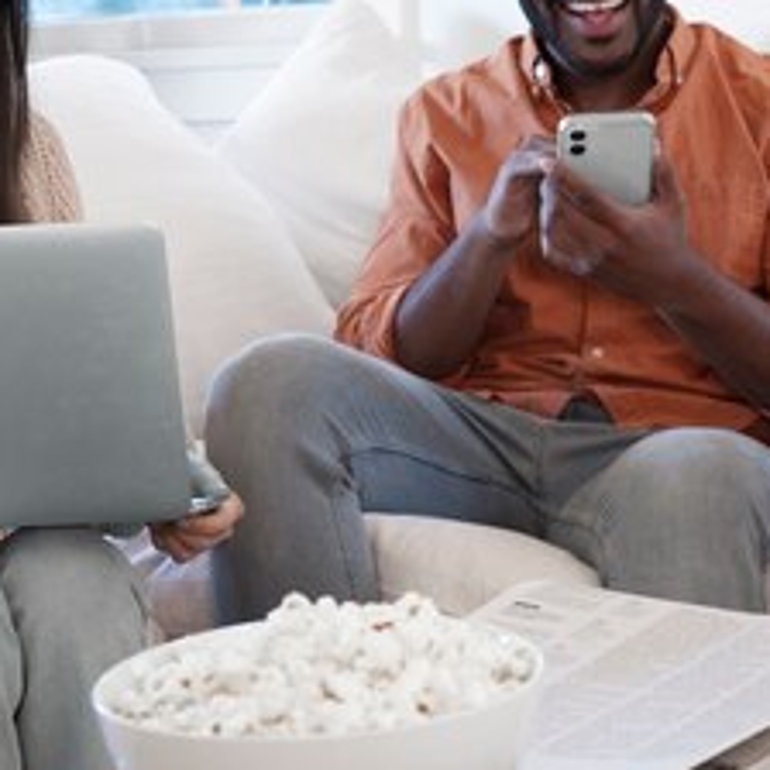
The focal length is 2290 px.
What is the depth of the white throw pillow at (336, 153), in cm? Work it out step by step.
Opposite edges: (357, 2), (336, 304)
Actual size ≈ 32.5 cm
Size in pixels = √((357 - 336)² + (304 - 2)²) = 303 px
Distance from the camera = focal length · actual size / size in pixels = 2290 · 32.5 / 303 = 245.6 cm
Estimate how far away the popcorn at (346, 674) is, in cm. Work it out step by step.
Opposite edges: (110, 677), (538, 677)
Actual size ≈ 19.6 cm
Size in pixels = 538 - 110 = 428 px
Distance from the camera = focal length · actual size / size in pixels = 2290 · 19.6 / 428 = 104.9 cm
